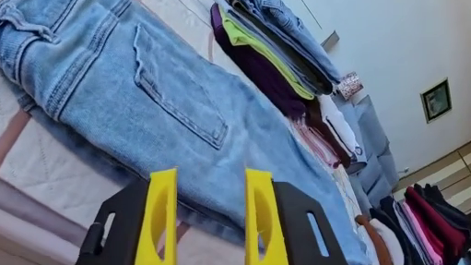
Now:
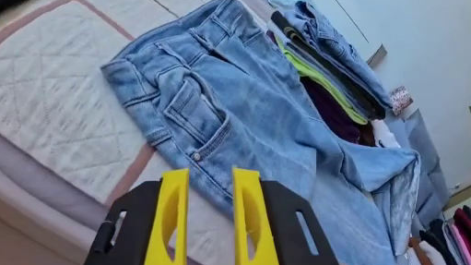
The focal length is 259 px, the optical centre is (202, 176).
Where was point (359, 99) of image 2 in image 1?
[305, 73]
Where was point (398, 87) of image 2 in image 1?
[349, 73]
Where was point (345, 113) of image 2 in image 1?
[289, 85]
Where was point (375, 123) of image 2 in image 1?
[322, 98]
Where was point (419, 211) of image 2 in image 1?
[369, 192]
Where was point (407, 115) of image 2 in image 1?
[357, 100]
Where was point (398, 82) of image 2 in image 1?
[349, 68]
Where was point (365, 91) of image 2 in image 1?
[311, 65]
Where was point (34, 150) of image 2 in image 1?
out of view
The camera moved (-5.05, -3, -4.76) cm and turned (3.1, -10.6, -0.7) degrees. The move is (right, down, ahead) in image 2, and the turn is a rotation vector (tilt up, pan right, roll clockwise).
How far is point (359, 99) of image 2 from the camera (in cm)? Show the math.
Match in image 1: (305, 73)
Lens distortion: too large to triangulate
Depth by eye ≈ 71.7 cm
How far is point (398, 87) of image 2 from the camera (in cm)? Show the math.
Match in image 1: (349, 73)
Lens distortion: too large to triangulate
Depth by eye ≈ 231.3 cm
